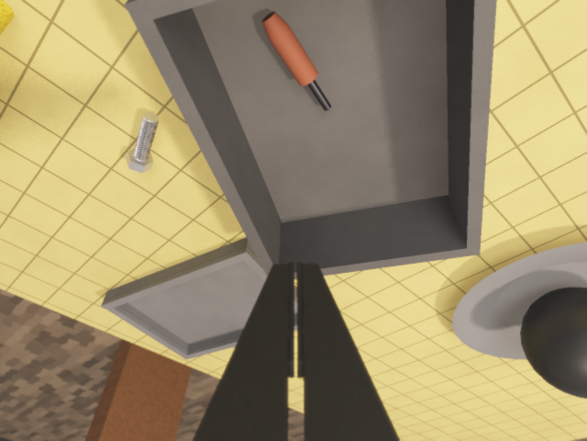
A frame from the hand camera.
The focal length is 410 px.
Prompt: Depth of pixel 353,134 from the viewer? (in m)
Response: 0.213 meters

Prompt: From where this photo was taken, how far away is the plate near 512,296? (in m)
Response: 0.307 meters

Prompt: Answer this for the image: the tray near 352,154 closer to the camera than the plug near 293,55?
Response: no

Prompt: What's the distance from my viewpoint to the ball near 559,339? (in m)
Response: 0.258 meters

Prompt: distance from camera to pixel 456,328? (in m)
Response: 0.323 meters

